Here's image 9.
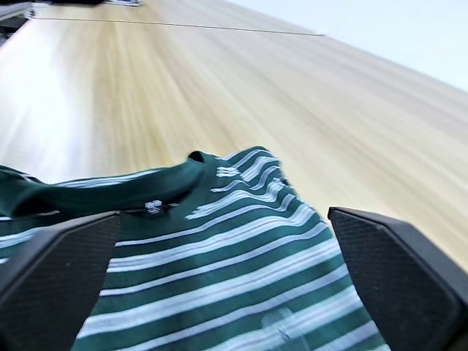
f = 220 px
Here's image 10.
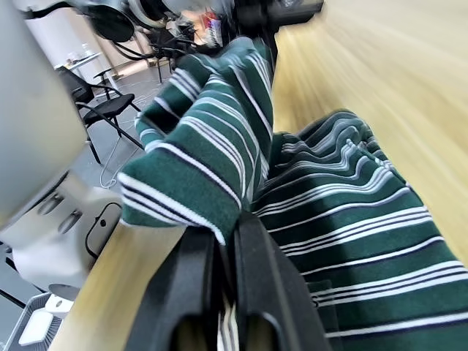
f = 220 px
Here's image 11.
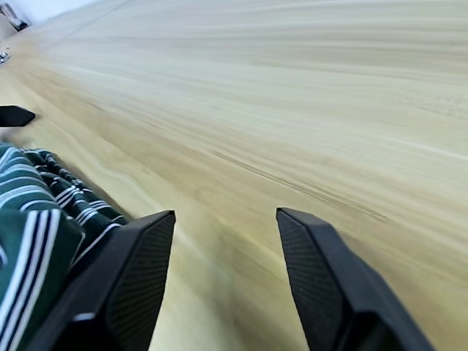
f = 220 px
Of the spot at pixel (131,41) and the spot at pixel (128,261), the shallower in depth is the spot at pixel (128,261).
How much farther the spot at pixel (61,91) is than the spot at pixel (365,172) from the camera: 8.4 inches.
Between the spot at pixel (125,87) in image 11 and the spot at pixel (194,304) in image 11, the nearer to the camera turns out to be the spot at pixel (194,304) in image 11.
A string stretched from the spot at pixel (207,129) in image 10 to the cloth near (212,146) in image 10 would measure 0.3 inches.
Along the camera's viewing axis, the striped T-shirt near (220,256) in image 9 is 5.9 inches out.
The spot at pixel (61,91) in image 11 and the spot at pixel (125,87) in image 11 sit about 5.5 inches from each other.
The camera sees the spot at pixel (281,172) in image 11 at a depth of 5.8 inches.
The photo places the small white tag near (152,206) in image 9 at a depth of 6.6 inches.
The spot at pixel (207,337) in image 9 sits 4.7 inches from the camera.
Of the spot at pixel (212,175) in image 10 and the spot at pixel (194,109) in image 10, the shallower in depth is the spot at pixel (212,175) in image 10.
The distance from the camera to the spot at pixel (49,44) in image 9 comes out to 16.1 inches.
